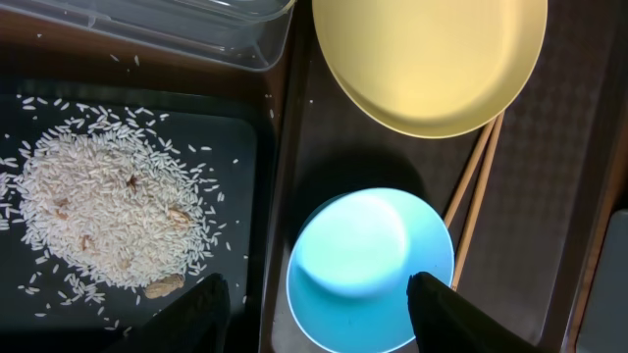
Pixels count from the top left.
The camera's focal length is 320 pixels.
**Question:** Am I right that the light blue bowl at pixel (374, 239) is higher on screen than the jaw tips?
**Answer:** Yes.

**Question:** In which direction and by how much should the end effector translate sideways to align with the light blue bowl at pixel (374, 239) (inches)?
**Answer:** Compared with the fingertips, the light blue bowl at pixel (374, 239) sits off to the side by 2 inches to the right.

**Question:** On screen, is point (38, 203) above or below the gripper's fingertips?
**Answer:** In the image, point (38, 203) is above the gripper's fingertips.

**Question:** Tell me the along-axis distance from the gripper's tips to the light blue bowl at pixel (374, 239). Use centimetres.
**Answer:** The remaining forward travel before the fingers are even with the light blue bowl at pixel (374, 239) is 14 centimetres.

